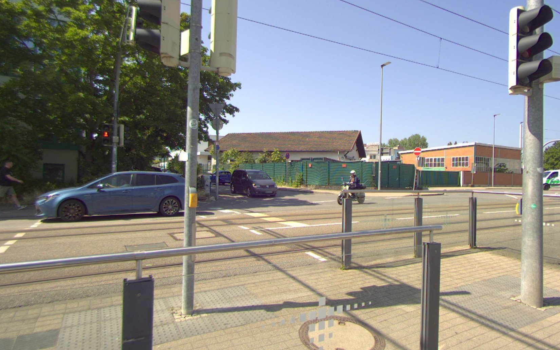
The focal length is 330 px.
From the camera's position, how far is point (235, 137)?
2066 inches

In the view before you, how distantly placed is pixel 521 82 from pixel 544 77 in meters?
0.33

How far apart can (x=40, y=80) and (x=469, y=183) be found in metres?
43.7

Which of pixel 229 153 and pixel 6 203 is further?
pixel 229 153

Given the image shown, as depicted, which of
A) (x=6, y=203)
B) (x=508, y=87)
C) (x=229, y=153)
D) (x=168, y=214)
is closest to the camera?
(x=508, y=87)

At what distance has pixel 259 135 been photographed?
51.8 meters

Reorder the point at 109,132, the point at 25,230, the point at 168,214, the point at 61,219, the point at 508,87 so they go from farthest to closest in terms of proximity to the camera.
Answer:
the point at 109,132 → the point at 168,214 → the point at 61,219 → the point at 25,230 → the point at 508,87

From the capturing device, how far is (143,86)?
16503mm

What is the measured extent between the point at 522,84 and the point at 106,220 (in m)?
9.72

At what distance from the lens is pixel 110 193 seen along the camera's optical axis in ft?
33.0

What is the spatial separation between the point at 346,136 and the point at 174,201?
37.2 m

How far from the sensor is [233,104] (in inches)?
969

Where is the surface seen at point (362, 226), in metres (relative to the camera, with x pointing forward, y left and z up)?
(8.14, -2.00, -1.20)

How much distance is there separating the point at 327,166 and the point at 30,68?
19.2m

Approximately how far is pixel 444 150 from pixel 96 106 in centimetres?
4792

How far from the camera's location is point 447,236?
6.82m

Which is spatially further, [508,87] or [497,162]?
[497,162]

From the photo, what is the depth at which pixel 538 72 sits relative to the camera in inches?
138

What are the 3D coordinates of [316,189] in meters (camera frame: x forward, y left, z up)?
(23.95, -2.59, -1.03)

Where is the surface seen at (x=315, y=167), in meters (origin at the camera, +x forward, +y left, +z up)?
(26.66, -2.80, 0.54)

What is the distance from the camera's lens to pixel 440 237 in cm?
682

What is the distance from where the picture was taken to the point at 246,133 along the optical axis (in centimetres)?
5364

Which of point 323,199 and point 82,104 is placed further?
point 323,199
